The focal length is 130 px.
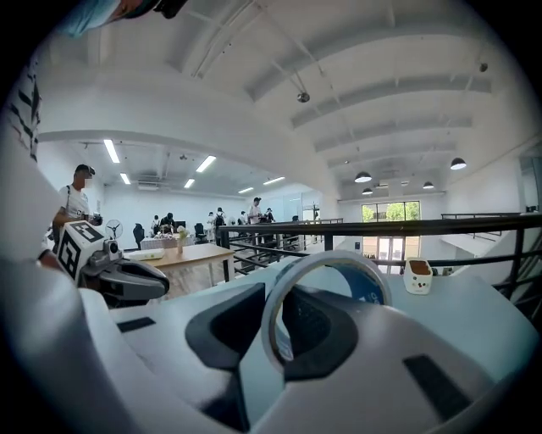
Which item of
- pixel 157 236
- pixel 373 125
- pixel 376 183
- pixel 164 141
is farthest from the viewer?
pixel 376 183

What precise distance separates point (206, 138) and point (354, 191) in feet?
21.562

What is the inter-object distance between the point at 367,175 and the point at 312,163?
6.221 feet

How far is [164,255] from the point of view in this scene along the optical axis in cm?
104.6

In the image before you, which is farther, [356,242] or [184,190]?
[356,242]

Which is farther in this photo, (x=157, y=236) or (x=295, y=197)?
(x=295, y=197)

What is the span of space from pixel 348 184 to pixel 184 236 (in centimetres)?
699.9

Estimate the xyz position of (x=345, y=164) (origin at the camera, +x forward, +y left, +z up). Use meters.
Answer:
(4.720, -3.071, 2.320)

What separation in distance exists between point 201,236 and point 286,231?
18.805 ft

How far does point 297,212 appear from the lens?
5.440 metres

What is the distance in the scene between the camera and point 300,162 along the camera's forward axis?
3.639 meters

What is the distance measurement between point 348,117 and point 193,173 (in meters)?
6.146

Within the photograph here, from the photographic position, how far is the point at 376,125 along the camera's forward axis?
2791mm

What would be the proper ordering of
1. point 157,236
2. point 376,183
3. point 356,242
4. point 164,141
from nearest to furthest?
point 164,141, point 157,236, point 376,183, point 356,242

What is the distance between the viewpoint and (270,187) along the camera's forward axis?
5905 millimetres

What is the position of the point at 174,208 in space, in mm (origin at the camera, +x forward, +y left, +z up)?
(4910, 4445, 496)

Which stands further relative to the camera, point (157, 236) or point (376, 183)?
point (376, 183)

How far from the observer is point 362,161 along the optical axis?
4.263 meters

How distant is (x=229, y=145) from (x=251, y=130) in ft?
2.374

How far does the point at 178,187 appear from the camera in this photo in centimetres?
499.9

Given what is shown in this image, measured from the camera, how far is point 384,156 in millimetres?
3643

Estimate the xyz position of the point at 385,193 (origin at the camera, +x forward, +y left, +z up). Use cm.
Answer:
(475.8, -524.3, 118.3)

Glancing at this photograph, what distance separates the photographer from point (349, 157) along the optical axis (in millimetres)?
4537
